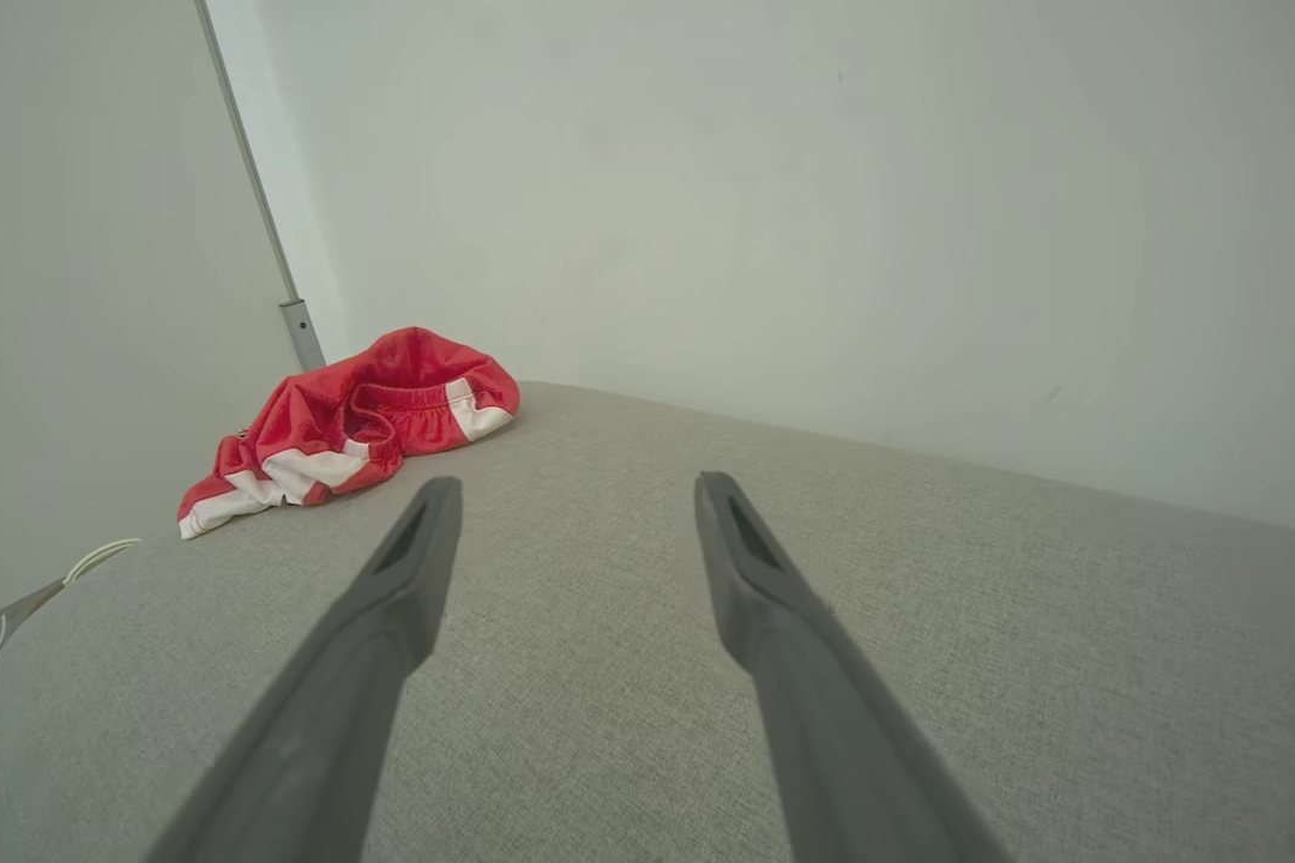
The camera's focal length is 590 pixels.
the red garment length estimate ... 24.5 centimetres.
